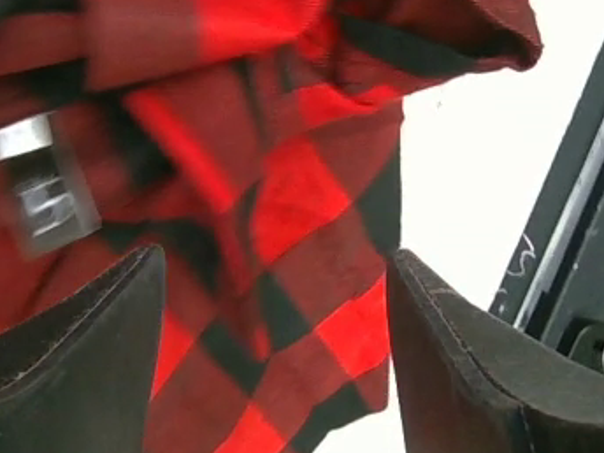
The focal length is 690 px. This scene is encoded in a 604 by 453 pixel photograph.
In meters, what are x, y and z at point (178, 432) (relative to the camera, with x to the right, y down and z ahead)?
(-0.042, 0.070, 0.238)

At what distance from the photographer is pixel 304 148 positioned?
0.734ft

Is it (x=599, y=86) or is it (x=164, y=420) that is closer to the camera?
(x=164, y=420)

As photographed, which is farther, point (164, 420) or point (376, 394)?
point (376, 394)

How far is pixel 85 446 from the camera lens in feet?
0.309

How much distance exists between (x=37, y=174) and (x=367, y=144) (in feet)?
0.355

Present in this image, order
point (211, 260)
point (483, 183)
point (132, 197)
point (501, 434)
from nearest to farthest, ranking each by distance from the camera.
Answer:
point (501, 434), point (132, 197), point (211, 260), point (483, 183)

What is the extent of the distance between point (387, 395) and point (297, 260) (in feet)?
0.300

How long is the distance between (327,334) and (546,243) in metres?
0.121

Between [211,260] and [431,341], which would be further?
[211,260]

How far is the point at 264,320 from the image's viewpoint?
9.73 inches

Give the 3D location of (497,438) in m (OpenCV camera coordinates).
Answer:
(0.018, 0.019, 0.064)

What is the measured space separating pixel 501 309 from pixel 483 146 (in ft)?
0.265

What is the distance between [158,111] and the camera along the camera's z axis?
0.567 ft

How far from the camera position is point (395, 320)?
5.05 inches

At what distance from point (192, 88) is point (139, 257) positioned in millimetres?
54

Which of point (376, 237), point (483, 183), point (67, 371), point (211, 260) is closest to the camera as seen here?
point (67, 371)

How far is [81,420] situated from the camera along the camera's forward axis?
0.093m

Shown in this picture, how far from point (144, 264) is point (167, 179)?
7.1 cm

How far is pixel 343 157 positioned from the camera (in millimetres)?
233

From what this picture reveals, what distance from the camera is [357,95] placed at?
0.190 meters

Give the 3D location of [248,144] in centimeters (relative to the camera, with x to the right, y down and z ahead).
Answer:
(-1.5, -2.2, 18.6)

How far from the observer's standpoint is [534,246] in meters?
0.316
